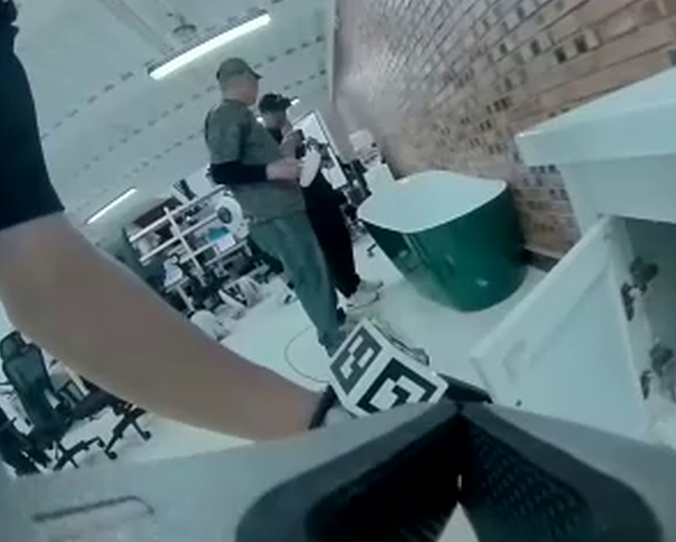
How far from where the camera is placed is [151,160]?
608.0 centimetres

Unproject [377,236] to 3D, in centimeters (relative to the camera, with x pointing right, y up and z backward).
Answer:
(23.2, 20.9, -213.5)

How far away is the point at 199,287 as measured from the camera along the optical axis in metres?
5.762

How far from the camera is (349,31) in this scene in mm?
2872

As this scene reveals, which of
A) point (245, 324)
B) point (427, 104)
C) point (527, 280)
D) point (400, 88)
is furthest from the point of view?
point (245, 324)

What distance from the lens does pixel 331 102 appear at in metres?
5.598

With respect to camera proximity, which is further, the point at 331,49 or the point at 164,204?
the point at 164,204

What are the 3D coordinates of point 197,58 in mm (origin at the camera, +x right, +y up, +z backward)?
(-1804, 2398, -3840)

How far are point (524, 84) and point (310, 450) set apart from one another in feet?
4.353

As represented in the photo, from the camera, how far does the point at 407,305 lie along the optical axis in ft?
7.263

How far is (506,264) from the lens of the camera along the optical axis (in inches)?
61.21

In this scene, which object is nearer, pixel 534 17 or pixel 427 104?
pixel 534 17

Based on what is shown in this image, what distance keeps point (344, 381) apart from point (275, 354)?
8.460ft

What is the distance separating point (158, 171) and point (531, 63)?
257.86 inches

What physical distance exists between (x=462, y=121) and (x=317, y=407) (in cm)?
175.2

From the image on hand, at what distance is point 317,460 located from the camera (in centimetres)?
7.6

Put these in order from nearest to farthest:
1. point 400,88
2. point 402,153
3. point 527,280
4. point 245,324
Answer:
point 527,280 → point 400,88 → point 402,153 → point 245,324

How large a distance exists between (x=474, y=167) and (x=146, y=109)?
454.4 centimetres

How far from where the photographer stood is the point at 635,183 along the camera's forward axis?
281 mm

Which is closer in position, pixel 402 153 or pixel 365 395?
pixel 365 395

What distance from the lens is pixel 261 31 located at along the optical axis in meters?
3.776

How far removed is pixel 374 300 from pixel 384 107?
183.1 centimetres

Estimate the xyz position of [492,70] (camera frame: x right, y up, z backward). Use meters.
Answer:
(0.566, 0.800, -1.145)
